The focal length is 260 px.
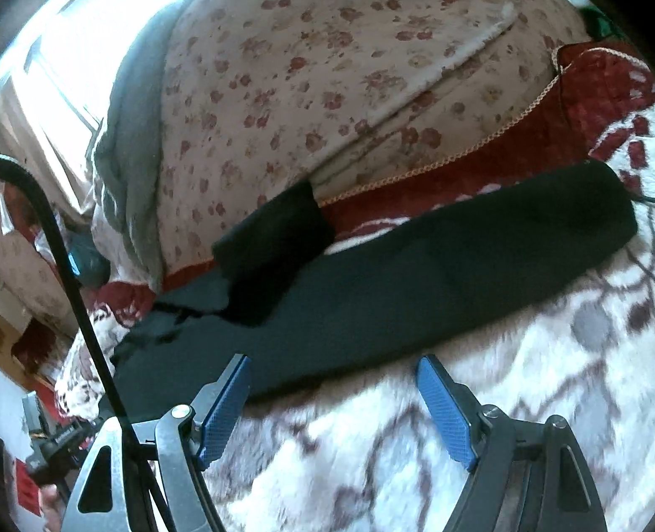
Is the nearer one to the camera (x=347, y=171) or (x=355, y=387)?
(x=355, y=387)

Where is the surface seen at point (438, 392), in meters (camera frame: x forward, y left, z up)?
(0.082, -0.042, -0.047)

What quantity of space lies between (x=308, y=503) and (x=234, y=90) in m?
0.500

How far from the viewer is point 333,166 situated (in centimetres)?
31.2

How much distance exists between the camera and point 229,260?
0.662 feet

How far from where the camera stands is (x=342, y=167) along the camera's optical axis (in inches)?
12.18

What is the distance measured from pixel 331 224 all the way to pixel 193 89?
38.3 centimetres

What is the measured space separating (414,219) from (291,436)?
0.153 metres

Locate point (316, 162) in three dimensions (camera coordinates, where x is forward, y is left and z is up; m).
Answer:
(0.313, 0.014, 0.133)

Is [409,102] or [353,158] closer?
[409,102]

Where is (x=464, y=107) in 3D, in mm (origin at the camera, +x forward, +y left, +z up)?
(226, -153, 186)

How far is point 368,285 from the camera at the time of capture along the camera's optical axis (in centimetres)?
15.8

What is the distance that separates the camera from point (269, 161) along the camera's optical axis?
0.341m

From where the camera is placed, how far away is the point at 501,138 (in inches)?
8.58

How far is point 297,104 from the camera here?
30.7 cm

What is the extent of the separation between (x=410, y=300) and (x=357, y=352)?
40mm

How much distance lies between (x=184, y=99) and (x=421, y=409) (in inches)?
22.09

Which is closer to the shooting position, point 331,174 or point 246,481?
point 246,481

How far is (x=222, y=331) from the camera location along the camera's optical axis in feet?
0.681

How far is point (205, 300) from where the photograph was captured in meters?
0.260

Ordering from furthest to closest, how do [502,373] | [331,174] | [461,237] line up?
[331,174], [461,237], [502,373]

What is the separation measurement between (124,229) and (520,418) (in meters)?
0.798

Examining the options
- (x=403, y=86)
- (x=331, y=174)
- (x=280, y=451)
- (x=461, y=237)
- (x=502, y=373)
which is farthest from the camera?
(x=331, y=174)
